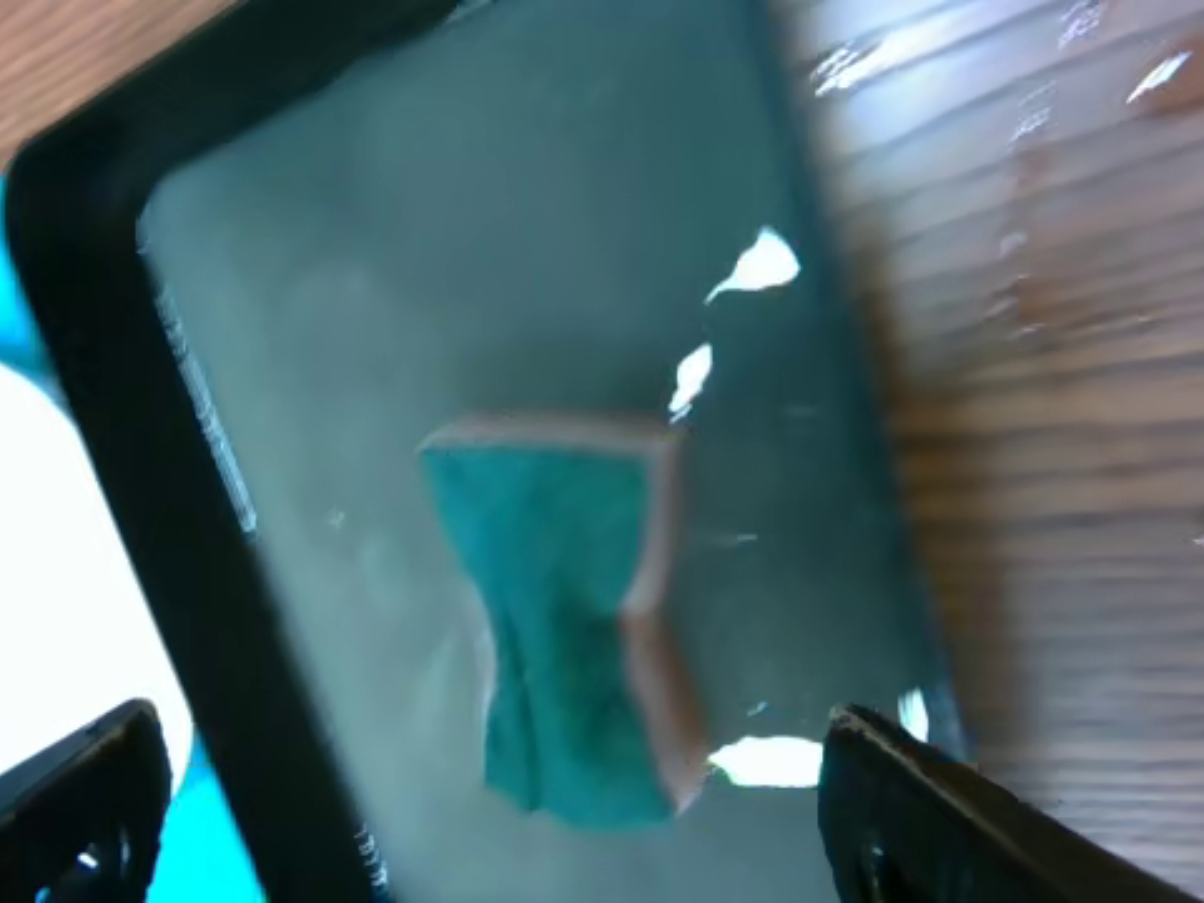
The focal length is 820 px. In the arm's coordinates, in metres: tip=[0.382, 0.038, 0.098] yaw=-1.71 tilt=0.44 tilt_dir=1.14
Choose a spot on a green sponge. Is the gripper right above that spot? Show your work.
Green sponge: at (550, 485)
Spot straight below the gripper: (660, 504)
Gap right in the picture ≈ -0.022 m
Gap up in the picture ≈ 0.002 m
Picture right, in the arm's axes = (cos(yaw), sin(yaw)) = (cos(-1.71), sin(-1.71)) = (-0.139, -0.990)
Picture up, in the arm's axes = (-sin(yaw), cos(yaw)) = (0.990, -0.139)
Move = gap right × picture right + gap up × picture up = -0.022 × (-0.139, -0.990) + 0.002 × (0.990, -0.139) = (0.005, 0.022) m
Target = tip + move = (0.382, 0.038) + (0.005, 0.022) = (0.387, 0.060) m
Length of the move = √(0.005² + 0.022²) = 0.023 m
Lined up (within 0.02 m)? 0.023 ≥ 0.02, so no
